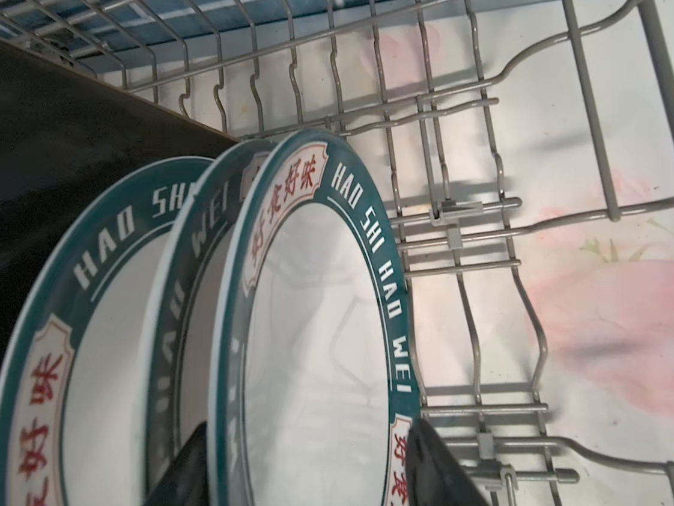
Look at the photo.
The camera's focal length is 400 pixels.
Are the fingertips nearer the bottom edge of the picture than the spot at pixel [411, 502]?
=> No.
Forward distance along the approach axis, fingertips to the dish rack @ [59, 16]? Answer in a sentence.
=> Only counting the approach direction, the dish rack is forward of the fingertip plane by 0.260m.
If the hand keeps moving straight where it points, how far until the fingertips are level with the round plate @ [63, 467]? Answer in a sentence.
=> Projected onto the approach axis, the distance from the fingertips to the round plate @ [63, 467] comes to 0.006m.
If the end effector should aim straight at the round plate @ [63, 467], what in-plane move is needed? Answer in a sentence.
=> The alignment correction needed for the round plate @ [63, 467] in the end effector's frame is 0.070m left and 0.026m down.
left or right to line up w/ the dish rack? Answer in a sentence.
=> With the gripper as reference, the dish rack sits to the left.
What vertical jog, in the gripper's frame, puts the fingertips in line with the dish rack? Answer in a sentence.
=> Measured in the wrist cam image, the dish rack's vertical distance from the end effector's aim line is 0.064m up.
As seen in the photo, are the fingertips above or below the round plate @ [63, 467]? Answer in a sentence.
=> The fingertips appear above the round plate @ [63, 467] in the photo.
